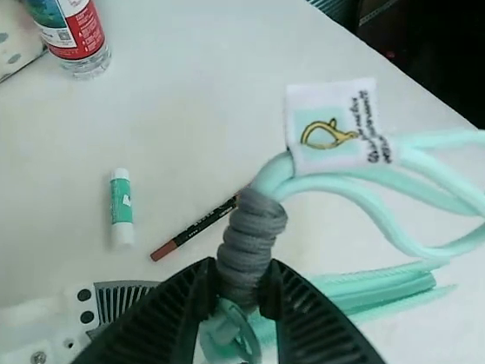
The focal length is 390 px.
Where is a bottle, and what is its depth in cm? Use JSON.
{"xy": [71, 29], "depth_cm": 38.3}
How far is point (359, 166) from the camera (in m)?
0.113
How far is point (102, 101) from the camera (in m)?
0.421
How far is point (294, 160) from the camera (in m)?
0.114
